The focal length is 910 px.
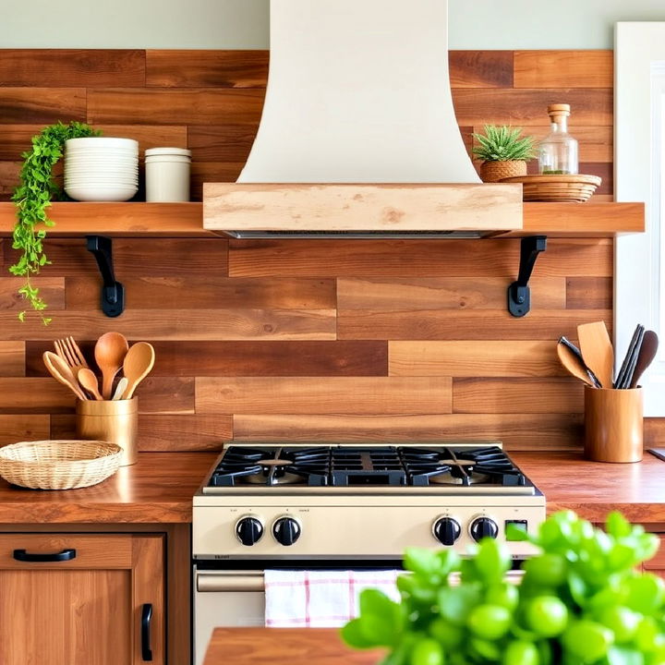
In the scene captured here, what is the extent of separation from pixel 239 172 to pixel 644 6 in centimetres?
124

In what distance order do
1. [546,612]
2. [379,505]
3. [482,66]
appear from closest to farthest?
1. [546,612]
2. [379,505]
3. [482,66]

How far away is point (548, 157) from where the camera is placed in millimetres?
2383

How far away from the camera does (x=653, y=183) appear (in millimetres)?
2635

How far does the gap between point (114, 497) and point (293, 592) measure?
46cm

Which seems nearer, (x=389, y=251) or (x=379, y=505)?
(x=379, y=505)

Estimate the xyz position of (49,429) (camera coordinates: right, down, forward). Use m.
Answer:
(-0.81, 0.28, 2.63)

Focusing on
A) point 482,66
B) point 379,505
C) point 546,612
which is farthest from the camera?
point 482,66

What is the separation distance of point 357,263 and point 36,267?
91 centimetres

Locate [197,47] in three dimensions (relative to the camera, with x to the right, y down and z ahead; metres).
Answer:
(-0.38, -0.81, 2.60)

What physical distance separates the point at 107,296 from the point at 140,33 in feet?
2.48

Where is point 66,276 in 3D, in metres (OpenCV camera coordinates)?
(-0.77, -0.16, 2.63)

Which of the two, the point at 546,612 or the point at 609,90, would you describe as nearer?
the point at 546,612

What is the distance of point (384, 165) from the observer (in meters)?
2.24

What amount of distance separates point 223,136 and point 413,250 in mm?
635

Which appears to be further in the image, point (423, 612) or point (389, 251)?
point (389, 251)

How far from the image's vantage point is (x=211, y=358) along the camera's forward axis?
2.63 m

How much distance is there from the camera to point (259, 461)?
233cm

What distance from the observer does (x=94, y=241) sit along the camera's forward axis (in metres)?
2.42

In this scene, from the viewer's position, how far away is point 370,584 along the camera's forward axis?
6.34 ft

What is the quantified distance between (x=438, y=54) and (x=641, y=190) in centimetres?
74

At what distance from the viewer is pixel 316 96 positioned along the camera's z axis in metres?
2.27

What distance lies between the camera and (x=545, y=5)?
8.54 feet
